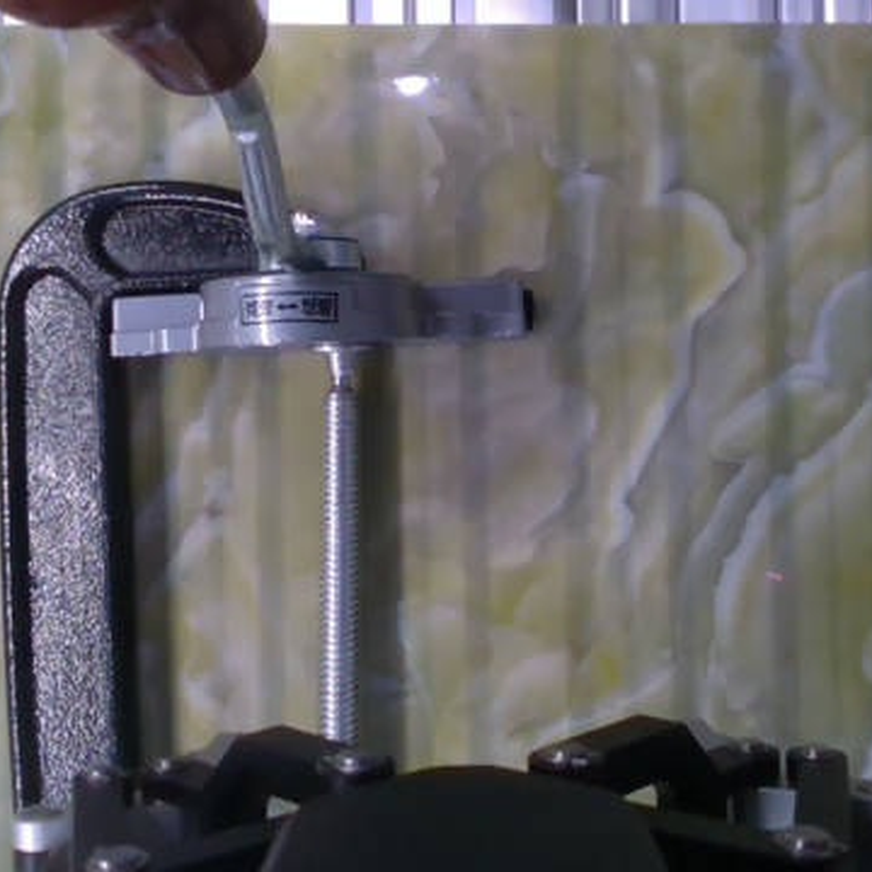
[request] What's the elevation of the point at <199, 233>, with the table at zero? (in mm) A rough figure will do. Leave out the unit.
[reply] 16
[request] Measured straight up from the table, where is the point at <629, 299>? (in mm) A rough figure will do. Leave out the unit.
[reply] 0
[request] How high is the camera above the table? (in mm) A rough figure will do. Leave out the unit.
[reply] 413
